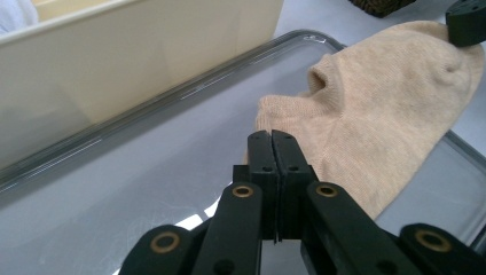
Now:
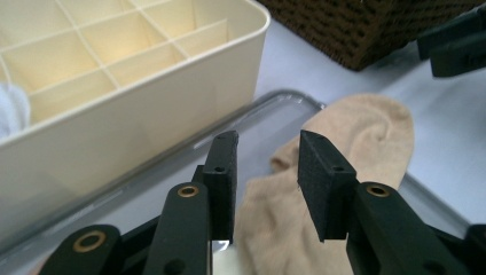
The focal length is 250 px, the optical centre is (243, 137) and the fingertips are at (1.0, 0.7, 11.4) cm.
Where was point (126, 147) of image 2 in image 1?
[144, 70]
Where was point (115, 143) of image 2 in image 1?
[133, 64]
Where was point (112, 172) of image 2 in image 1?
[128, 100]
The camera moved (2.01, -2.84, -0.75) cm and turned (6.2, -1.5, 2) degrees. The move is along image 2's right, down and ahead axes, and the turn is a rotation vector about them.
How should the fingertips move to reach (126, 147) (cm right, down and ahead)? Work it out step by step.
Same point in image 1: (144, 70)
Lens distortion: small
With the camera's turn undone = (144, 70) rotated by (-6.2, 1.5, -2) degrees = (152, 102)
Disparity in y = 102 - 147 = -45 px
Pixels from centre = 102 - 137 = -35 px
Depth = (focal length * move down - pixels from centre * move ahead) / disparity = (250 * (-2.84) - (-35) * (-0.75)) / (-45) = (-710 - 26.25) / (-45) = -736.25 / (-45) = 16.4 cm
Right of the camera = (x - centre x) * depth / focal length = (126 - 243) * 16.4 / 250 = -7.7 cm
Down from the camera = (y - centre y) * depth / focal length = (147 - 137) * 16.4 / 250 = 0.7 cm
Offset = (right, down, depth) - fingertips = (-7.7, 0.7, 16.4) - (1.0, 0.7, 11.4) = (-8.7, 0.0, 5.0) cm
Is that point where the fingertips would close? no
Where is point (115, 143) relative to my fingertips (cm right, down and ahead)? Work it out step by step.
Same point in image 1: (133, 64)
Lens distortion: small
With the camera's turn undone = (133, 64) rotated by (-6.2, 1.5, -2) degrees = (141, 97)
Disparity in y = 97 - 143 = -46 px
Pixels from centre = 97 - 137 = -40 px
Depth = (focal length * move down - pixels from centre * move ahead) / disparity = (250 * (-2.84) - (-40) * (-0.75)) / (-46) = (-710 - 30) / (-46) = -740 / (-46) = 16.1 cm
Right of the camera = (x - centre x) * depth / focal length = (115 - 243) * 16.1 / 250 = -8.2 cm
Down from the camera = (y - centre y) * depth / focal length = (143 - 137) * 16.1 / 250 = 0.4 cm
Offset = (right, down, depth) - fingertips = (-8.2, 0.4, 16.1) - (1.0, 0.7, 11.4) = (-9.2, -0.3, 4.7) cm
Is that point where the fingertips would close? no
